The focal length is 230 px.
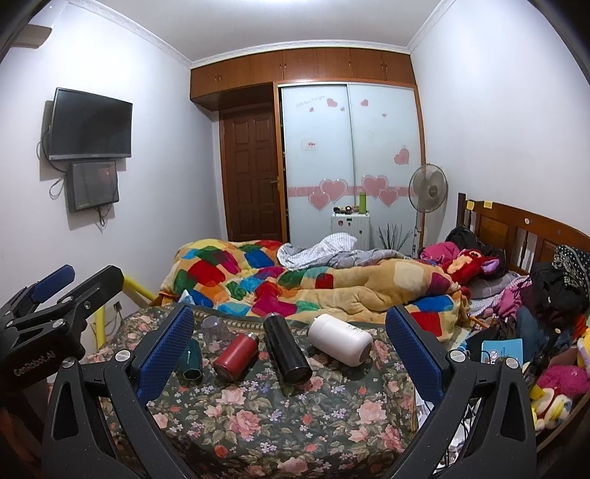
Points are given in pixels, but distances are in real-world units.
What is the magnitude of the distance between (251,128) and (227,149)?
0.45 metres

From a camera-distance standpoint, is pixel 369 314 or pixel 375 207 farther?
pixel 375 207

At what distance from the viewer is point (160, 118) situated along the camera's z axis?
1690 millimetres

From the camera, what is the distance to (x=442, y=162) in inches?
65.88

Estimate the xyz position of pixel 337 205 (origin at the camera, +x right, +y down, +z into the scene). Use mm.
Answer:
(524, -397, 2330)

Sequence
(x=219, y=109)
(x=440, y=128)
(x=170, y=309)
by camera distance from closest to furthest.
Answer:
1. (x=170, y=309)
2. (x=440, y=128)
3. (x=219, y=109)

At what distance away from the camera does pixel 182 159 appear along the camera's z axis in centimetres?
218.3

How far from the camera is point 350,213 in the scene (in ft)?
6.82

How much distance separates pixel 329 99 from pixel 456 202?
1605 millimetres

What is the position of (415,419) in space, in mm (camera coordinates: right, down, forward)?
(239, 329, 279)

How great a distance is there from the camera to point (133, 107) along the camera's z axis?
4.238 feet

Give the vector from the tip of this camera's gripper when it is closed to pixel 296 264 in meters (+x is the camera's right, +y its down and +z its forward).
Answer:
(0.043, 0.072, 1.067)

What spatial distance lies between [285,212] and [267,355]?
1.98 metres

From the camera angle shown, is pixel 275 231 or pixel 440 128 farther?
pixel 275 231

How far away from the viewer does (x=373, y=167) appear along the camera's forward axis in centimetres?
215.8

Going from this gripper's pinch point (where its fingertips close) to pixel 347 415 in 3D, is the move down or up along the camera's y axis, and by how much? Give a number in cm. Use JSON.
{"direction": "down", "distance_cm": 28.4}

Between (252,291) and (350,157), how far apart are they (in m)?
1.79

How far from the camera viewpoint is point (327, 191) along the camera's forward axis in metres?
2.31

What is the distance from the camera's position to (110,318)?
1.15 meters

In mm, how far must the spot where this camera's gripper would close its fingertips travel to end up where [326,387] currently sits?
383

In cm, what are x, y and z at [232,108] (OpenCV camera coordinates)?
(-76.9, -189.4, 272.7)

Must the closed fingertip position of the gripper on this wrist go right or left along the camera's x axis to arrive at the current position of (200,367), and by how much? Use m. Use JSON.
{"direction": "left", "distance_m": 0.197}

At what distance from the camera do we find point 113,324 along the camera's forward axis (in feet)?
3.88

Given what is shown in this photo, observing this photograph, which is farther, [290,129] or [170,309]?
[290,129]

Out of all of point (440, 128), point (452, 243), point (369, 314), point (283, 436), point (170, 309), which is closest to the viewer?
point (283, 436)

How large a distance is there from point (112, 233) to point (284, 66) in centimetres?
230.2

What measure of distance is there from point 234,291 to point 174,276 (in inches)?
12.87
